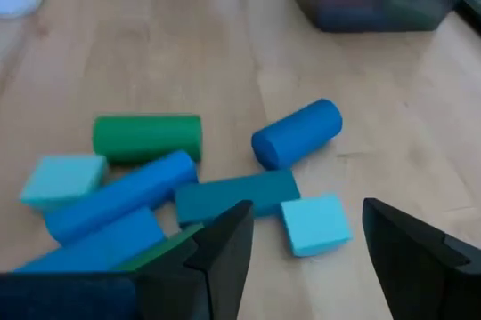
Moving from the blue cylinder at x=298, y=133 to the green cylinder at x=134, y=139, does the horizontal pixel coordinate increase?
no
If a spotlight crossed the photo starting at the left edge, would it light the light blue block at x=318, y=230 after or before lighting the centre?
after
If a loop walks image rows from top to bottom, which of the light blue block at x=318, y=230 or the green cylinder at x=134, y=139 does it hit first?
the green cylinder
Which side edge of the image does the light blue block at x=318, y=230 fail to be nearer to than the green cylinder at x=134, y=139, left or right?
left
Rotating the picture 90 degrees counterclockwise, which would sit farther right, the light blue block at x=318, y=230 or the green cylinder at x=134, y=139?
the light blue block
